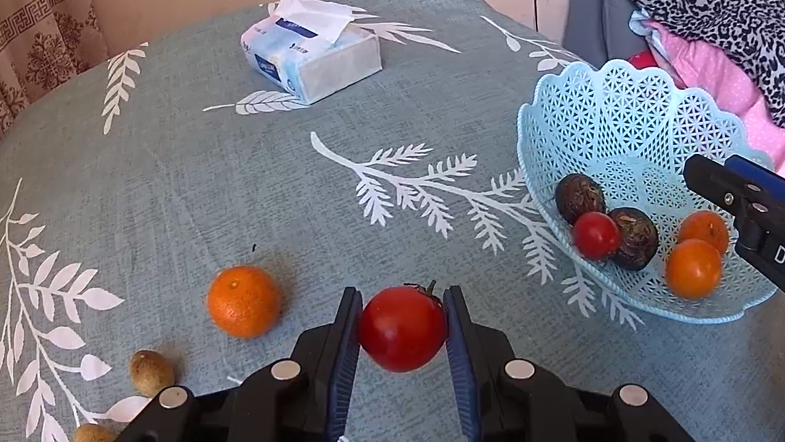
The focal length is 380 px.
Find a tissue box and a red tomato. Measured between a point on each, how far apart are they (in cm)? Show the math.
Tissue box: pixel (312, 71), depth: about 30.7 cm
Red tomato: pixel (404, 324), depth: about 10.2 cm
Offset in the image plane: about 16.5 cm
Depth offset = 30.7 - 10.2 = 20.5 cm
Straight-line distance = sqrt(offset in the image plane^2 + depth offset^2) = sqrt(16.5^2 + 20.5^2) = 26.3 cm
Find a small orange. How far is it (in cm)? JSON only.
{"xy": [243, 296], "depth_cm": 17.4}
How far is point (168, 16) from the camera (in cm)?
84.0
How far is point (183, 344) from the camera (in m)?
0.182
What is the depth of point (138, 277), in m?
0.210
